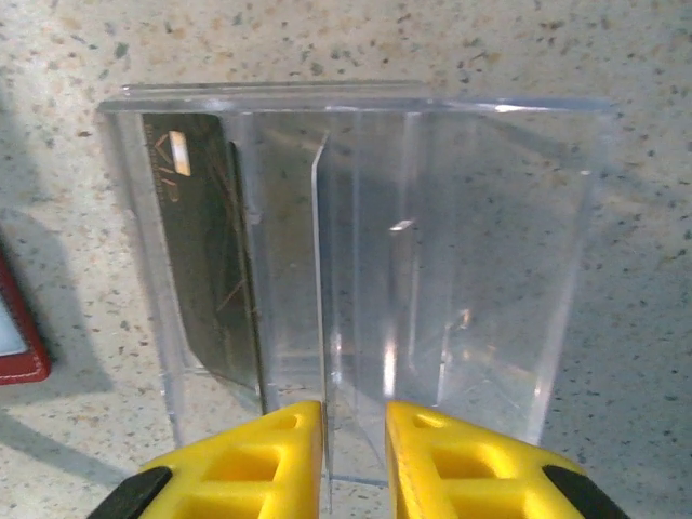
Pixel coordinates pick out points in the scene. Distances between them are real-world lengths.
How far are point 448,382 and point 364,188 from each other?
0.292 ft

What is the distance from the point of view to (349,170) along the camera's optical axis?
0.457 ft

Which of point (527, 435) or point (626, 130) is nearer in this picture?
point (626, 130)

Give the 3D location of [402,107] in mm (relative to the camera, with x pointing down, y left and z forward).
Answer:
(-49, -17, 132)

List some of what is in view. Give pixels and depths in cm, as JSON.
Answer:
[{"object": "dark credit card", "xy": [205, 249], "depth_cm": 11.2}]

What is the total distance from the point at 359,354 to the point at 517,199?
8.2cm

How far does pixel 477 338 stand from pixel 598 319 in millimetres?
47

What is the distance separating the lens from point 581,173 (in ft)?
0.461

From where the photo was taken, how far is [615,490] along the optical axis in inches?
8.03

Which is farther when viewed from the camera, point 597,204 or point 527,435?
point 527,435

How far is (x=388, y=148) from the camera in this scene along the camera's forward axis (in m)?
0.137

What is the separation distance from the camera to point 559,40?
0.124 metres

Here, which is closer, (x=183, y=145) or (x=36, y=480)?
(x=183, y=145)

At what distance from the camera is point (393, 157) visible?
0.138 metres

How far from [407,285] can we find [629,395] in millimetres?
112

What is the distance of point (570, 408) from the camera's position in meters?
0.182

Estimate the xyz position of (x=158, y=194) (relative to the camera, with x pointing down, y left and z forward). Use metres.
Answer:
(-0.020, 0.053, 0.119)

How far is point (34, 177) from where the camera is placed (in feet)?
0.459
